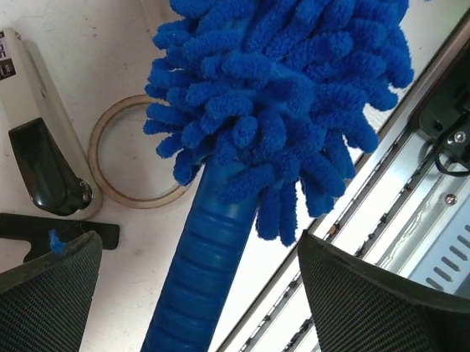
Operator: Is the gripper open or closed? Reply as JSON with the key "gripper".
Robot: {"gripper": "open"}
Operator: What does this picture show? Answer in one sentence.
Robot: A blue microfiber duster with a ribbed blue handle lies on a white surface between two dark gripper fingers, with a tan ring, a beige and black object and a metal rail nearby.
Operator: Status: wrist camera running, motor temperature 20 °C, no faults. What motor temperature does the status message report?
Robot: 20 °C
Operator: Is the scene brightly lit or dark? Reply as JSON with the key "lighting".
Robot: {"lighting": "bright"}
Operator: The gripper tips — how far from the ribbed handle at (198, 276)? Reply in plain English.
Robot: Looks like 3.9cm.
